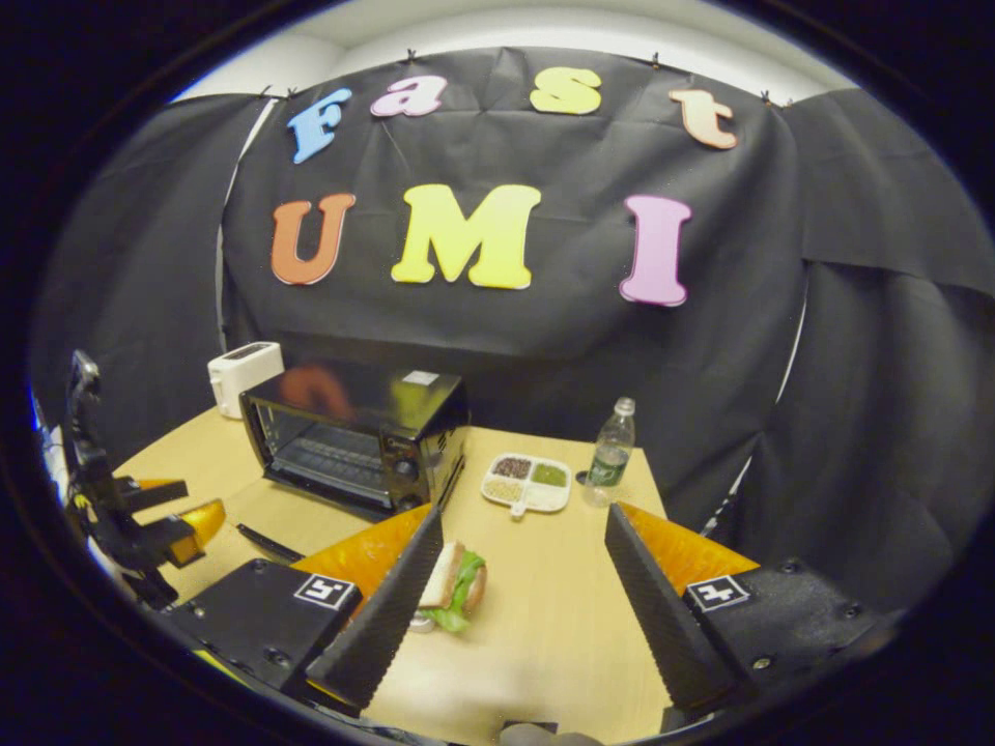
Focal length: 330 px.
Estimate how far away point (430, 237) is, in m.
0.701
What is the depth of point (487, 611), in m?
0.298
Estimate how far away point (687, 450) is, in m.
0.769
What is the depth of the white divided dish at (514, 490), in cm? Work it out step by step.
Real size ≈ 14.7 cm
Opposite edges: (483, 479), (568, 496)
Size in pixels = √((568 - 483)² + (496 - 479)²) = 87 px
Depth = focal length · real size / size in pixels = 330 · 14.7 / 87 = 55.8 cm
